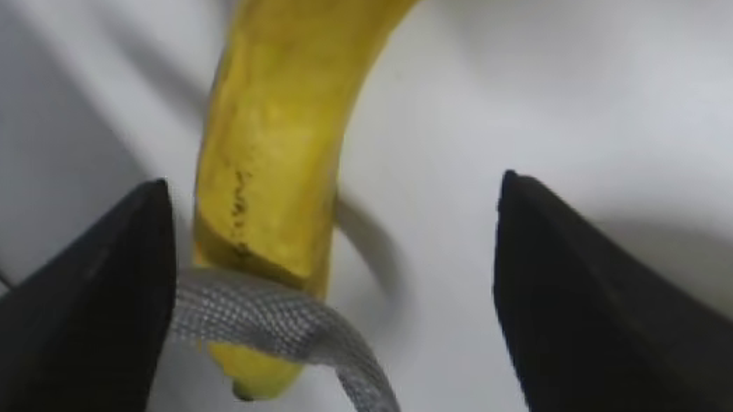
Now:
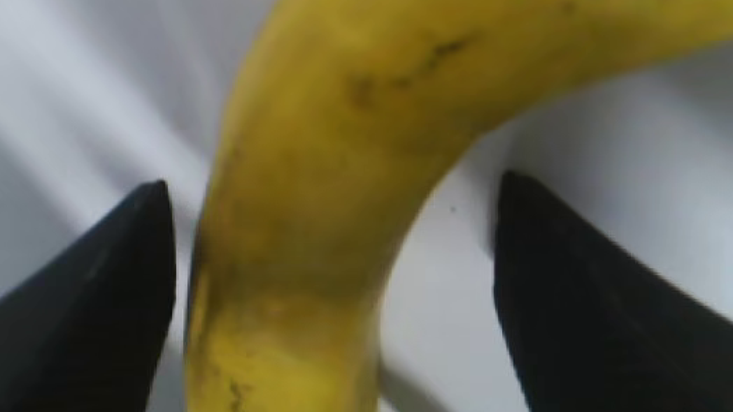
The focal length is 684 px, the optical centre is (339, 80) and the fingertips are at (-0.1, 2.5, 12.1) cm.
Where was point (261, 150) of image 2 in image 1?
out of view
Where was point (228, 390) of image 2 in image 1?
[234, 177]
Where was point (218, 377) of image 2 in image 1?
[228, 167]
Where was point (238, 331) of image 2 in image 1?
[246, 130]
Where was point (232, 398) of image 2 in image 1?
[236, 184]
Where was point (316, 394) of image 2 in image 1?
[299, 179]
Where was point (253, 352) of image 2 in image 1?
[256, 146]
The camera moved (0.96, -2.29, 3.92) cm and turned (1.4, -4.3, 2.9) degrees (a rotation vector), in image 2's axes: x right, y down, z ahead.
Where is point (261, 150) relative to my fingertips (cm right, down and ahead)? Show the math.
Same point in image 1: out of view, so can't triangulate
Estimated depth: about 9.6 cm
Right of the camera = (x - centre x) * depth / focal length = (261 - 339) * 9.6 / 684 = -1.1 cm
Down from the camera = (y - centre y) * depth / focal length = (150 - 80) * 9.6 / 684 = 1.0 cm
Offset = (right, down, depth) - fingertips = (-1.1, 1.0, 9.6) - (-0.1, 2.5, 12.1) = (-1.0, -1.5, -2.5) cm
Between the fingers? no
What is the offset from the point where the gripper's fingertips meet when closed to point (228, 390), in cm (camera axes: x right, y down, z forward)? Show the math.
Same point in image 1: (234, 177)
Lens distortion: small
Without the rotation = (234, 177) rotated by (-1.4, 4.3, -2.9) degrees = (291, 197)
Parallax in y = 197 - 390 = -193 px
Pixels from centre = 197 - 80 = 117 px
Depth = (focal length * move down - pixels from centre * move ahead) / parallax = (684 * (-2.29) - 117 * 3.92) / (-193) = (-1566.36 - 458.64) / (-193) = -2025 / (-193) = 10.5 cm
Right of the camera = (x - centre x) * depth / focal length = (228 - 339) * 10.5 / 684 = -1.7 cm
Down from the camera = (y - centre y) * depth / focal length = (390 - 80) * 10.5 / 684 = 4.8 cm
Offset = (right, down, depth) - fingertips = (-1.7, 4.8, 10.5) - (-0.1, 2.5, 12.1) = (-1.6, 2.3, -1.6) cm
Between the fingers? maybe
